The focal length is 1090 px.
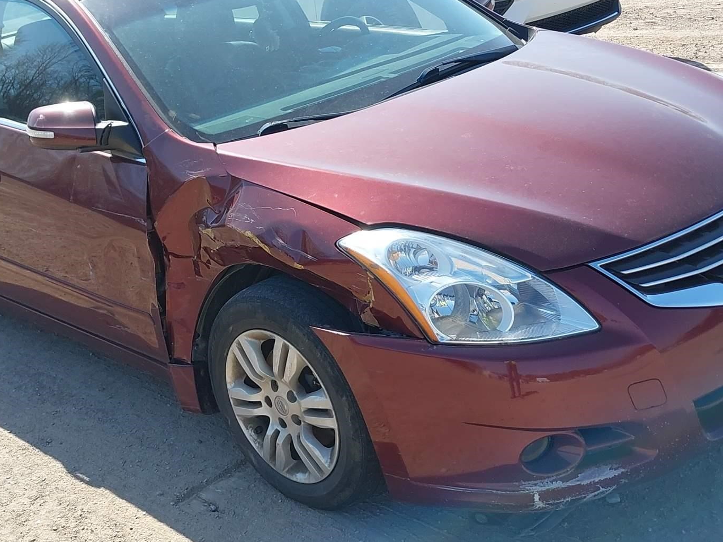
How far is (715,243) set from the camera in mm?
3082

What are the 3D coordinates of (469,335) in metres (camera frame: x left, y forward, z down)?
(-0.29, 2.97, 0.18)

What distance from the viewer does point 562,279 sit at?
294cm

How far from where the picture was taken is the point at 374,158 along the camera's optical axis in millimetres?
3375

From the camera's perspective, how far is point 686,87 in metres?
3.89

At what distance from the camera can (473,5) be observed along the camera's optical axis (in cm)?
484

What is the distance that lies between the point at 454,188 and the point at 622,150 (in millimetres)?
562

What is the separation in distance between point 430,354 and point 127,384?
84.4 inches

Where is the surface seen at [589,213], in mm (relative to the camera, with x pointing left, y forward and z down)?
(-631, 3057, -161)

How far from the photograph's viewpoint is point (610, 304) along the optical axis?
2914 mm

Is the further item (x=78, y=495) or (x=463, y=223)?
(x=78, y=495)

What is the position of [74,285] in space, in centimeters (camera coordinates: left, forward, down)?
(113, 426, 6)

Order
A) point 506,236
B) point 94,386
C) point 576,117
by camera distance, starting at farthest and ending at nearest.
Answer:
1. point 94,386
2. point 576,117
3. point 506,236

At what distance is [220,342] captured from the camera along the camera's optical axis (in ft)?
11.8

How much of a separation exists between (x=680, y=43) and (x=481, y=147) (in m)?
6.13

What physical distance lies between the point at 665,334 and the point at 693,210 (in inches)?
16.3

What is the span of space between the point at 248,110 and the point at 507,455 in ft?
5.17

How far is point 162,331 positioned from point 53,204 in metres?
0.74

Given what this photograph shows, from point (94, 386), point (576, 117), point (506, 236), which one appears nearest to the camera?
point (506, 236)

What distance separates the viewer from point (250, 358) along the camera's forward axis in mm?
3518

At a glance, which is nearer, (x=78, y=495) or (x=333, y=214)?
(x=333, y=214)

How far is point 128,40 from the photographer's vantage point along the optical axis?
4.01 meters
